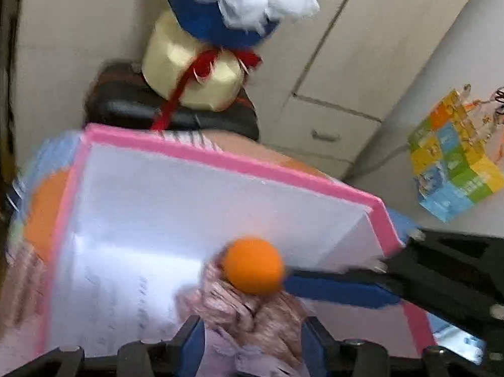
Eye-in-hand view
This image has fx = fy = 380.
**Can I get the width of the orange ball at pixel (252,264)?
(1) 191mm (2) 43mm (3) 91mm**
(2) 43mm

